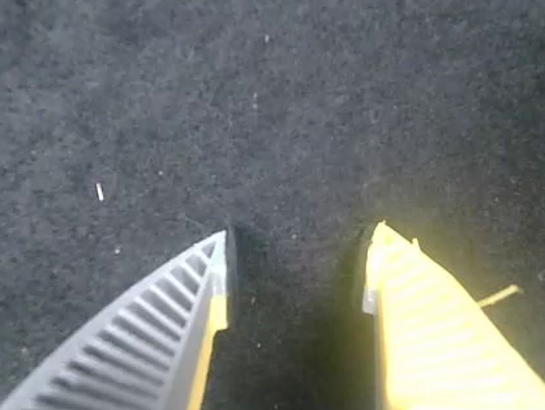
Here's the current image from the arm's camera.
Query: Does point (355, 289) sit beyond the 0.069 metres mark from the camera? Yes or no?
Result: yes
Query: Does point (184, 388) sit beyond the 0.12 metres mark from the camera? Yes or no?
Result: no
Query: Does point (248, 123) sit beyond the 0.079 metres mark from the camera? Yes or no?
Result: yes
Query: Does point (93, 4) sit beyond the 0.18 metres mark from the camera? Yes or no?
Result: no
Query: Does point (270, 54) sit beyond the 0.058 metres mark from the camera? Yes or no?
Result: yes
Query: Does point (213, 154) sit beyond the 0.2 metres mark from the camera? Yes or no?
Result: no
